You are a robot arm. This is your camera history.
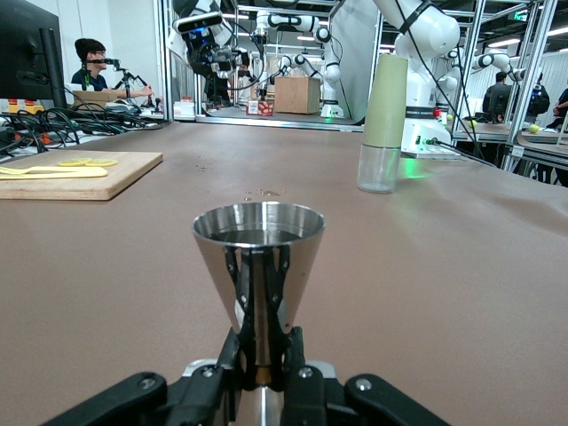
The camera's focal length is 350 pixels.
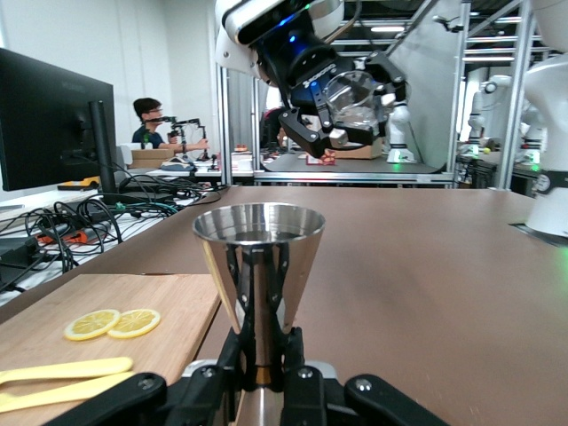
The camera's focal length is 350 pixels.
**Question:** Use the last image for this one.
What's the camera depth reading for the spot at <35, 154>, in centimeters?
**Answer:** 86.5 centimeters

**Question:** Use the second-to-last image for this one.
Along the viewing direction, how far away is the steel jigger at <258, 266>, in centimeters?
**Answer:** 10.4 centimeters

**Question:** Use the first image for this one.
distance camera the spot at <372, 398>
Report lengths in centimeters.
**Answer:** 10.2 centimeters

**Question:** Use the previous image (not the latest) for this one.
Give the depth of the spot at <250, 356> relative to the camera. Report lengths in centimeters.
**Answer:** 12.5 centimeters

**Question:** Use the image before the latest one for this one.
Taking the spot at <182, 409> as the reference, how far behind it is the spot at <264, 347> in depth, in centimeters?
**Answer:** 2.9 centimeters

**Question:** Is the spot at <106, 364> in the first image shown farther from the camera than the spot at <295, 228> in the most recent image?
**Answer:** yes

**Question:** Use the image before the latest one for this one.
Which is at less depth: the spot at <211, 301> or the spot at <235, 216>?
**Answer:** the spot at <235, 216>

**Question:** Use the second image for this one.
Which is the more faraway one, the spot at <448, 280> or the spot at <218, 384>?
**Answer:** the spot at <448, 280>

